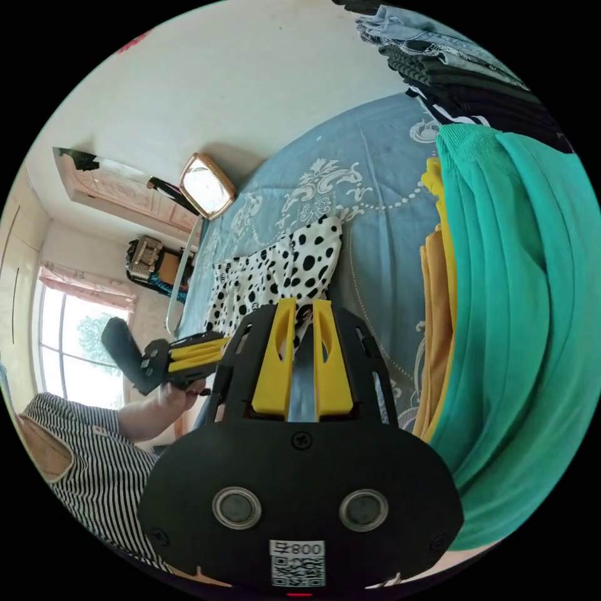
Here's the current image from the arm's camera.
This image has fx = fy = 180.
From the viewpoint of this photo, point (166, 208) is 138cm away.
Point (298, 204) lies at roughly 47cm from the camera.
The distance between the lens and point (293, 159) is 57cm.
